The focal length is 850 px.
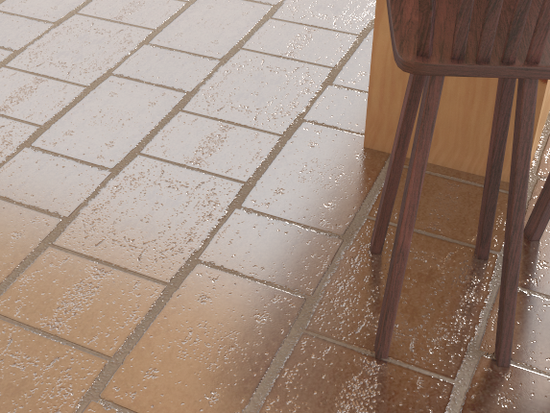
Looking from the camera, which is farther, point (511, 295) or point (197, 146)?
point (197, 146)

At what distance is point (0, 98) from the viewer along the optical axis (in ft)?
10.4

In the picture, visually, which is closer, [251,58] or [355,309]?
[355,309]

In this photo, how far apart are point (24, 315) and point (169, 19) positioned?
1.79 metres

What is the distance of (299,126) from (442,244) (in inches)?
29.4

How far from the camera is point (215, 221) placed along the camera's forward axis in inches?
104

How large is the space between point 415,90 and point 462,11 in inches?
18.5

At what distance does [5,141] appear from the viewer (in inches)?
116

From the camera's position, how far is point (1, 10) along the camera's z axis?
3.76 metres

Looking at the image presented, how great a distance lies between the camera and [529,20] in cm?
183

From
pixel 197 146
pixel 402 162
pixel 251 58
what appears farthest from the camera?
pixel 251 58

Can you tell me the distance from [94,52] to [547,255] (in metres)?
1.96

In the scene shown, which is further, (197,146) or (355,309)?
(197,146)

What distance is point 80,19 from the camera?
3693 millimetres

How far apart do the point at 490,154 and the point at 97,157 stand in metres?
1.33

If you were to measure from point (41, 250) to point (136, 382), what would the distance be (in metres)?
0.60

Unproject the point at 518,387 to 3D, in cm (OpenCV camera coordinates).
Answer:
(60, 44, 215)

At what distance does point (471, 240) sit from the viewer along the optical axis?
101 inches

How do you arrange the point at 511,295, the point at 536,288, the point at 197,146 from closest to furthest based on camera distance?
1. the point at 511,295
2. the point at 536,288
3. the point at 197,146

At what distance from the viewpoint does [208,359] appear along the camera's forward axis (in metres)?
2.20

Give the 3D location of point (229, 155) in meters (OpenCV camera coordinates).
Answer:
(-0.15, -0.18, 2.90)

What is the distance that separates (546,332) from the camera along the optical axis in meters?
2.30

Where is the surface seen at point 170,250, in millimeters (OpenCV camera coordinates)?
(-312, 130, 2527)
